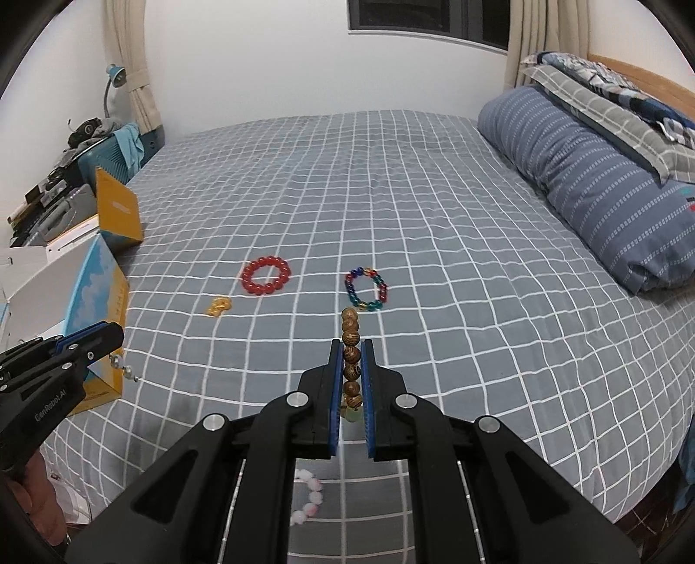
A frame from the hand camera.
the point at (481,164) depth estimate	70.3 centimetres
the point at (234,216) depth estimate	49.5 centimetres
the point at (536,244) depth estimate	40.0 centimetres
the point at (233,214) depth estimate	50.2 centimetres
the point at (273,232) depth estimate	44.5 centimetres
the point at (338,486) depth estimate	17.4 centimetres
